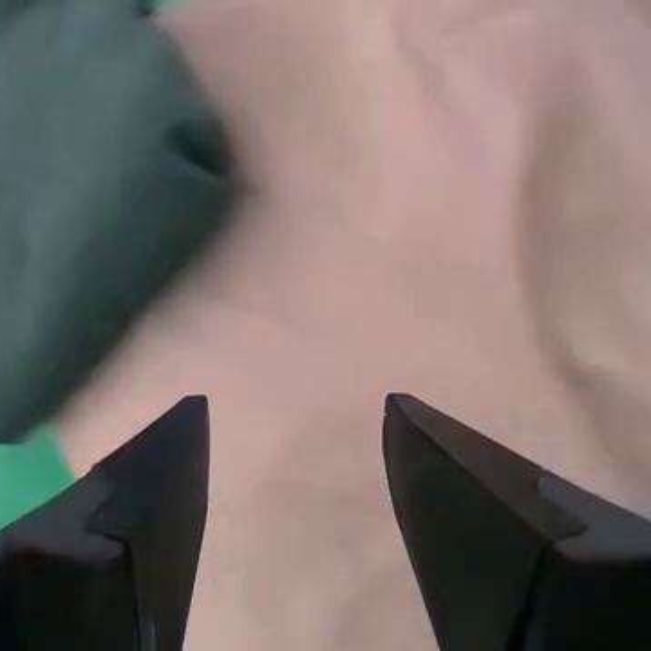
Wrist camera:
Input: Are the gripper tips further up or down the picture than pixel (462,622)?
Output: up
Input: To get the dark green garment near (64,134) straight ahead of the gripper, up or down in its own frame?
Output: up
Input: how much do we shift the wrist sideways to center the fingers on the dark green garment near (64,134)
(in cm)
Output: left by 8.3 cm
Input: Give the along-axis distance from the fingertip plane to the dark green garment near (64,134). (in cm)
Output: approx. 14.8 cm
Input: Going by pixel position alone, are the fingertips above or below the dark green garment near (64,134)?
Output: below
